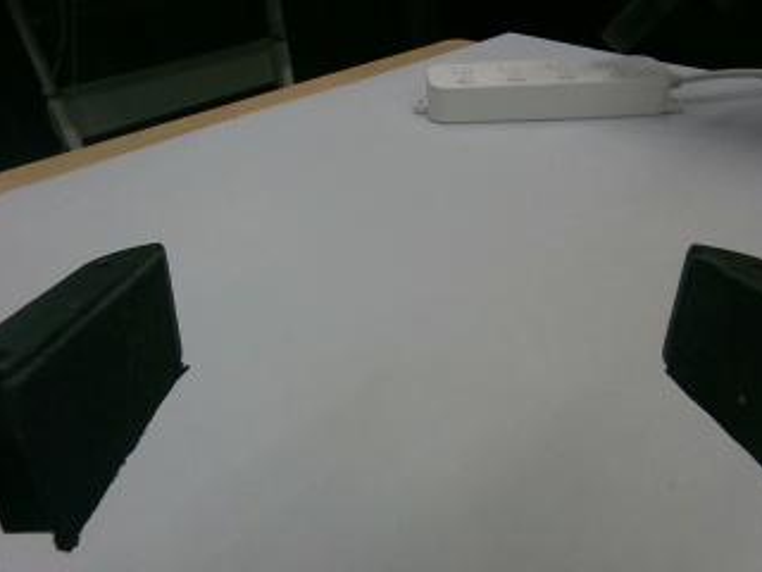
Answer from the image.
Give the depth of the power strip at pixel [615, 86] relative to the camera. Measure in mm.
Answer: ~424 millimeters.
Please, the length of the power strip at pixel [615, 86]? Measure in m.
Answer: ~0.204 meters.
